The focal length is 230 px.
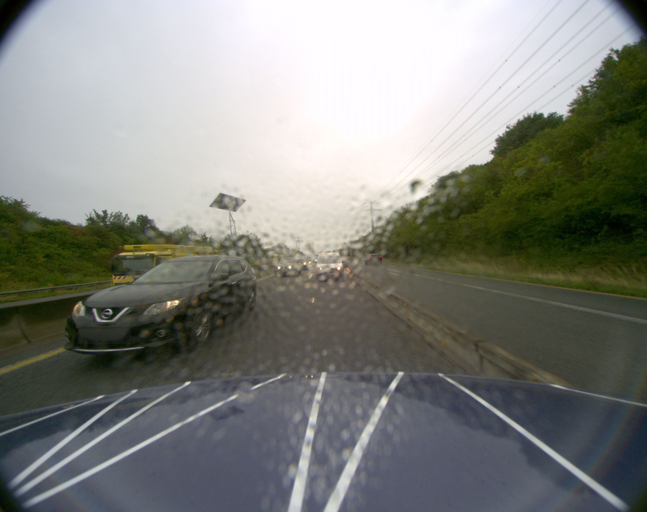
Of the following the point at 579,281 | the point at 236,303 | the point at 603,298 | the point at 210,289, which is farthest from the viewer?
the point at 579,281

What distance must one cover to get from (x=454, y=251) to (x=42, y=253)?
44623 mm

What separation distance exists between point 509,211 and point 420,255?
43.4 ft

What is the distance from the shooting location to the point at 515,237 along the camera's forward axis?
15.1 m

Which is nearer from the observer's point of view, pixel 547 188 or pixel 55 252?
pixel 547 188

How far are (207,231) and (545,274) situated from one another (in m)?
70.6

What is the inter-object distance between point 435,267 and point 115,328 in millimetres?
21430

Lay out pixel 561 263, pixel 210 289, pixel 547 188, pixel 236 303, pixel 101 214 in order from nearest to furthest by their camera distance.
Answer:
pixel 210 289 → pixel 236 303 → pixel 561 263 → pixel 547 188 → pixel 101 214

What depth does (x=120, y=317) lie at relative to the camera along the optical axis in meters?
3.18

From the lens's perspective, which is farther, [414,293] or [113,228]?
[113,228]

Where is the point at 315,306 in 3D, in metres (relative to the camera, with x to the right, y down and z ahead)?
(-0.30, 1.60, 7.66)

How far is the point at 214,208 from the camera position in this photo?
17.7 metres

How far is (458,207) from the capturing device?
93.3 ft

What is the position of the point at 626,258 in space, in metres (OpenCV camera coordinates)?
(12.25, 0.00, 9.23)

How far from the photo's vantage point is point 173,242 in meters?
50.2

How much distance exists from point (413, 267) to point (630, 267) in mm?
15453

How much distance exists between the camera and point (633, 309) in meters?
5.76

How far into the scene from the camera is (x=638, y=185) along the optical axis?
28.8ft

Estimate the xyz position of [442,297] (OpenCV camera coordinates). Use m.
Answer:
(4.31, 1.41, 8.32)

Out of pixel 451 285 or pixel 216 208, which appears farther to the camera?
pixel 216 208

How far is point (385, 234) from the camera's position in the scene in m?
52.1

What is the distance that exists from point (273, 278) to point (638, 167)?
64.7ft

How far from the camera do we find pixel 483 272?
14507 mm
